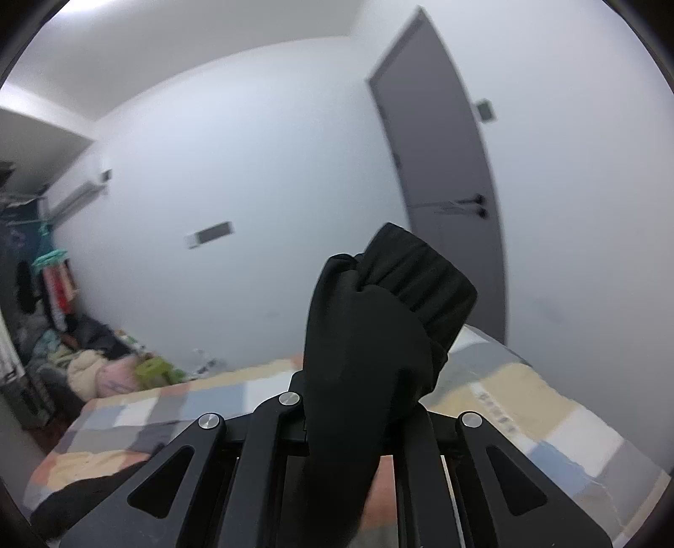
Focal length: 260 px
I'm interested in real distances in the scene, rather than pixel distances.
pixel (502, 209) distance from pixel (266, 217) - 1.42 m
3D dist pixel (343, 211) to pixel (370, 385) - 1.78 m
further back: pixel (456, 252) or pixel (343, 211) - pixel (343, 211)
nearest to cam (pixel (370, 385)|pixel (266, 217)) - pixel (370, 385)
